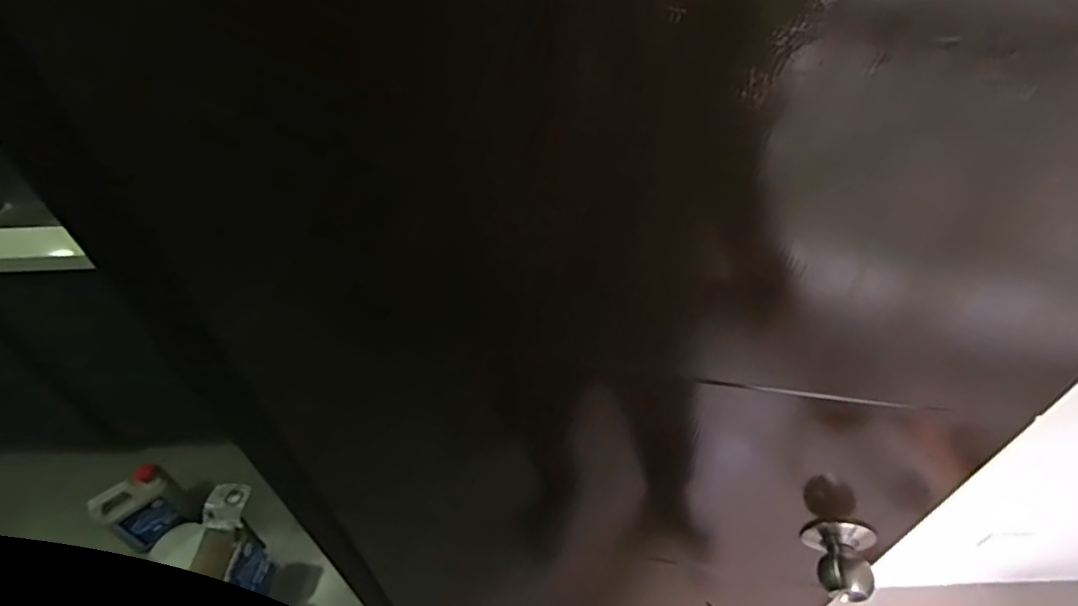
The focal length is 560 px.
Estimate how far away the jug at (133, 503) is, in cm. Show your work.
Edges: (110, 531), (177, 483)
Physical size ≈ 22.2 cm
Apparent size = √((177 − 110)² + (531 − 483)²) = 82 px
Distance = focal length × physical size ÷ apparent size = 560 × 22.2 ÷ 82 = 151.6 cm
